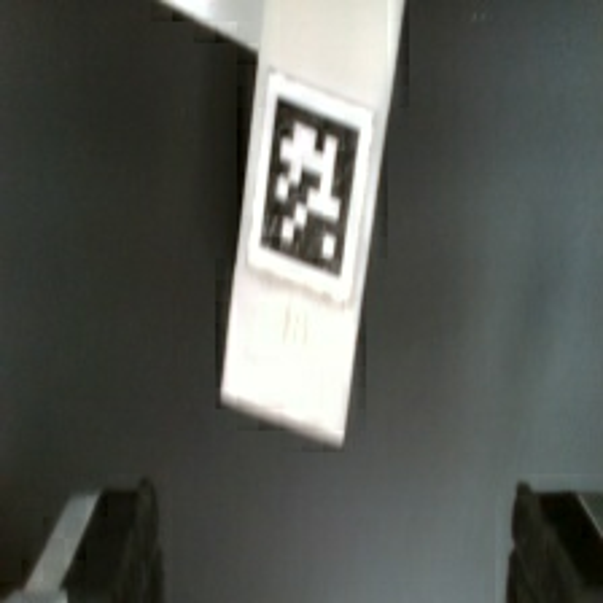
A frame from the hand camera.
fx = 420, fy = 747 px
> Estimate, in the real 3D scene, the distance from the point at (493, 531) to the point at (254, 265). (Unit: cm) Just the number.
9.3
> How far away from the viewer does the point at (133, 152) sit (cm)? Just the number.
12.3
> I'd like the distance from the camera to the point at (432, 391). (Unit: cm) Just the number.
13.1
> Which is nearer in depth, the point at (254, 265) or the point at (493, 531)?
point at (254, 265)
